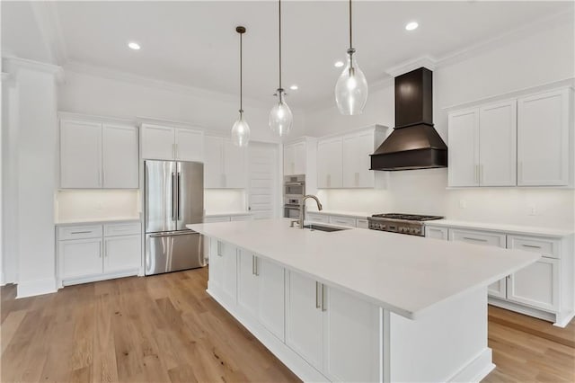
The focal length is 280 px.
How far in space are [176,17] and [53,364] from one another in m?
3.38

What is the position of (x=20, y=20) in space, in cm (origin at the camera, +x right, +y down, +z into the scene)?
(-261, -167, 274)

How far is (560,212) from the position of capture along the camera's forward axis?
3068mm

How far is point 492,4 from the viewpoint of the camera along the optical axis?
284cm

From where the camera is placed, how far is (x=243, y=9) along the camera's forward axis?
2916 mm

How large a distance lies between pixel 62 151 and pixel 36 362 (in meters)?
2.86

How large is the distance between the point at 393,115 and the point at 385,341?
410cm

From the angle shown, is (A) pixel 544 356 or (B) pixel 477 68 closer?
(A) pixel 544 356

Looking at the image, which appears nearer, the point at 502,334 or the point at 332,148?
the point at 502,334

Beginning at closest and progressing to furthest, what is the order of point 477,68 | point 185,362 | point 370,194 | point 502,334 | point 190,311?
point 185,362
point 502,334
point 190,311
point 477,68
point 370,194

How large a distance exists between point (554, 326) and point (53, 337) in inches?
183

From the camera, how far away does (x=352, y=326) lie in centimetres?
157

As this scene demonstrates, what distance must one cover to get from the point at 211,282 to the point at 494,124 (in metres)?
3.89

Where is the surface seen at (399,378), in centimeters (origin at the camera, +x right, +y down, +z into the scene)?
(58, 96, 144)

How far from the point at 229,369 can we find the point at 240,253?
3.31ft

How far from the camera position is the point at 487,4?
112 inches

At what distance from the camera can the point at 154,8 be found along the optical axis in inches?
113

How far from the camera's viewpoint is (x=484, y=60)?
3652 millimetres

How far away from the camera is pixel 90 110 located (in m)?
4.37

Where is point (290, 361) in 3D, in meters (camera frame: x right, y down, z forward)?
(0.02, 1.25, 2.06)

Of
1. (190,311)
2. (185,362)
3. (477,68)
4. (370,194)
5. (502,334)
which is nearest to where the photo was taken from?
(185,362)

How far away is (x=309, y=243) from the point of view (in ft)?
7.17
